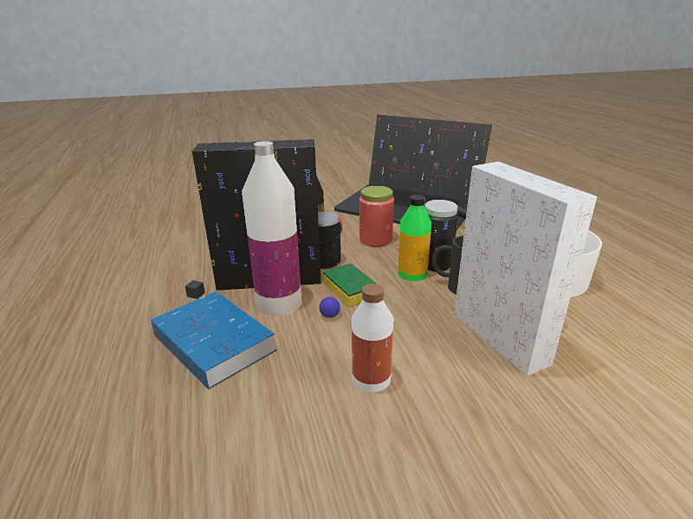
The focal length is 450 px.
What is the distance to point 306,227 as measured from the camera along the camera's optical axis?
34.58 inches

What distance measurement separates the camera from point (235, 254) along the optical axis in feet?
2.92

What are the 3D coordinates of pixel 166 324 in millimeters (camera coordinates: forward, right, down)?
(764, -304, 111)

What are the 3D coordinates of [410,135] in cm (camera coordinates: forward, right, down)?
(137.7, 19.4, -37.9)

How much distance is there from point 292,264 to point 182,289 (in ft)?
0.90

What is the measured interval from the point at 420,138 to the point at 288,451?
1.04 metres

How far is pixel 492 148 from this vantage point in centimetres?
189.0

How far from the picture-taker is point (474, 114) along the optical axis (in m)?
2.54

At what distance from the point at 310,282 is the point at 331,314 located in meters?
0.14

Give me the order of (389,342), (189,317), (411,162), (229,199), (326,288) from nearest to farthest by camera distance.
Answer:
(389,342)
(189,317)
(229,199)
(326,288)
(411,162)

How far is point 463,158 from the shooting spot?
1.31m

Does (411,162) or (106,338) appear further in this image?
(411,162)

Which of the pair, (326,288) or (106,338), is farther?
(326,288)

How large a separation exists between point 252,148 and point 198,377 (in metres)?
0.40

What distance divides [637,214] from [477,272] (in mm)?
782

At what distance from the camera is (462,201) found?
132.2 cm

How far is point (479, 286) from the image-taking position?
2.468 feet

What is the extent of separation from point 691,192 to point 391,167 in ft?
3.05

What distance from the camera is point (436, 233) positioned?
934mm

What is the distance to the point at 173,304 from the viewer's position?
0.88 metres

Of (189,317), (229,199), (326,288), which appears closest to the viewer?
(189,317)

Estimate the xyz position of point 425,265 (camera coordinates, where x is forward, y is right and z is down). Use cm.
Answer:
(94.0, 16.5, 1.2)
